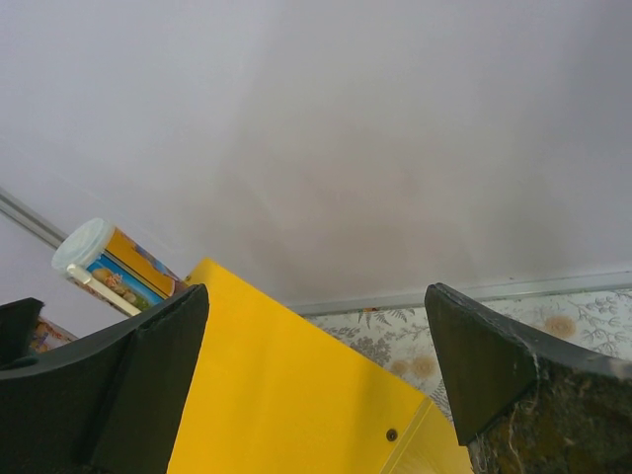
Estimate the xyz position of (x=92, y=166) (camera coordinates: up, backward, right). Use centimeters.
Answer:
(12.3, -62.9, -37.3)

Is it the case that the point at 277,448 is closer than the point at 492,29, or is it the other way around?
the point at 277,448

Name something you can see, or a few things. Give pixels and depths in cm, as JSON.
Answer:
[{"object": "floral tablecloth", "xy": [591, 318], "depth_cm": 56.6}]

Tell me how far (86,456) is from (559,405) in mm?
88

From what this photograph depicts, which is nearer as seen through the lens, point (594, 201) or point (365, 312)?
point (594, 201)

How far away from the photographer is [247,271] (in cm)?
79.1

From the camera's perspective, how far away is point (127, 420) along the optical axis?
0.086 metres

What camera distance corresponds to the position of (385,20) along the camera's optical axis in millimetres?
381

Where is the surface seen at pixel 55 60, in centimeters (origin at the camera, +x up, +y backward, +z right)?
(23.1, -48.8, -33.7)

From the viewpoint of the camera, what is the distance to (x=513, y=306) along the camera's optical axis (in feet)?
2.080

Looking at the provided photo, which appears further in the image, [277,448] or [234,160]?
[234,160]

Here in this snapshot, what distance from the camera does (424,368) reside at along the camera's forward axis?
638 millimetres

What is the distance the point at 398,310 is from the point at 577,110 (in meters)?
0.439

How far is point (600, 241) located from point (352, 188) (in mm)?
368

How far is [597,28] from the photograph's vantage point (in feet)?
1.158

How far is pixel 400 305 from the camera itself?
2.417ft

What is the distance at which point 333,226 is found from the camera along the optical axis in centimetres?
63.5

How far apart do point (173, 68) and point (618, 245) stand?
0.653m
